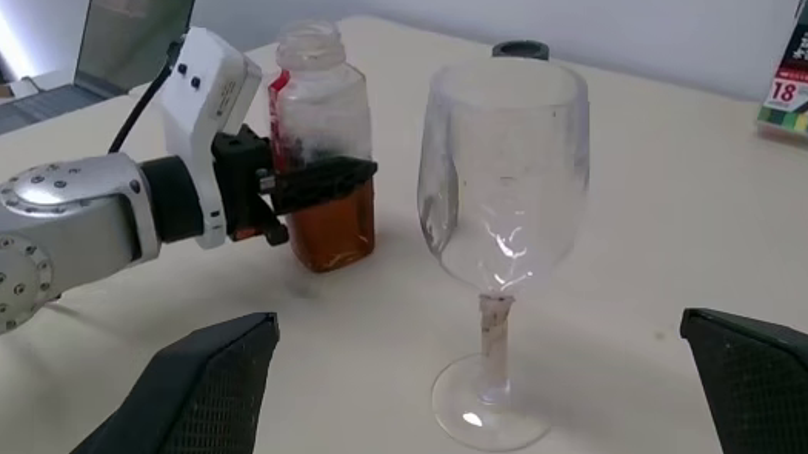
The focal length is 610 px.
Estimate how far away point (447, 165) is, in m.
0.220
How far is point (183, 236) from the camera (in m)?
0.352
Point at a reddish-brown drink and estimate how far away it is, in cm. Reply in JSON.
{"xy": [339, 227], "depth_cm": 40.4}
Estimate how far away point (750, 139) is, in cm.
58.8
